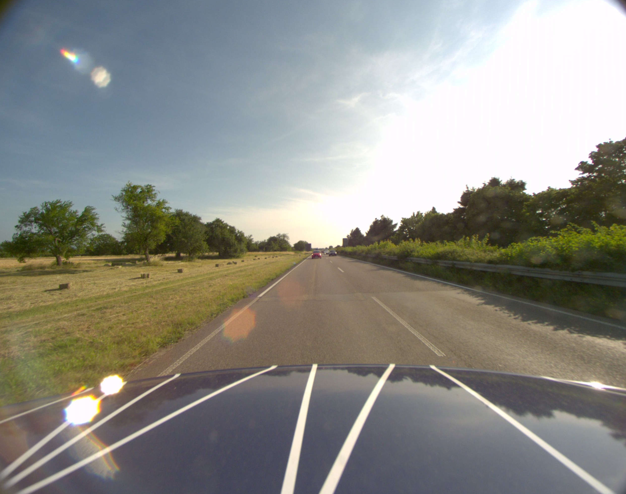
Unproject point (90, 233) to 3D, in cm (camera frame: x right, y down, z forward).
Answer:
(-2640, -162, 2747)

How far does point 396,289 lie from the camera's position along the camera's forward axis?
8.75 meters

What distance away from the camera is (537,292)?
6570 millimetres

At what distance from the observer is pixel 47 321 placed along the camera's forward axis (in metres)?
6.71

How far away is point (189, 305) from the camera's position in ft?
24.8

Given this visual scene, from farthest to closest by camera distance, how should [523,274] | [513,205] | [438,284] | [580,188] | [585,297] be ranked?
[513,205]
[580,188]
[438,284]
[523,274]
[585,297]

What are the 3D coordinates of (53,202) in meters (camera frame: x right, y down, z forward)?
(-29.22, -4.98, 26.22)

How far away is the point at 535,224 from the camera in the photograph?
26082 mm

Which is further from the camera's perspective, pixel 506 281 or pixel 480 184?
pixel 480 184

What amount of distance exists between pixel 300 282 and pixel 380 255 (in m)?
14.0

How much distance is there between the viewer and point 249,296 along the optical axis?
8576 mm

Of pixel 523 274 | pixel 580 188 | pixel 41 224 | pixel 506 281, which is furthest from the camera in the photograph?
pixel 41 224

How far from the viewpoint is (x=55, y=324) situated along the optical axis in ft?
21.3

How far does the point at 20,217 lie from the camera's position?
2619cm

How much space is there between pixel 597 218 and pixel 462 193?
22.9m

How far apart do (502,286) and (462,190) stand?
46.9m

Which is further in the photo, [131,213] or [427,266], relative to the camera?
[131,213]

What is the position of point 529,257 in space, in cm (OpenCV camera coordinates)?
(680, 34, 707)

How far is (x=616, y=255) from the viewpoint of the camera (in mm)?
5029

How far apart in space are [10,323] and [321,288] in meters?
9.62

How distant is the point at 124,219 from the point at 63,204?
8.31 metres

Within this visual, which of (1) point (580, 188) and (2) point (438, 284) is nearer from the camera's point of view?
(2) point (438, 284)

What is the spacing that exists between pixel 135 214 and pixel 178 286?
17.5 m
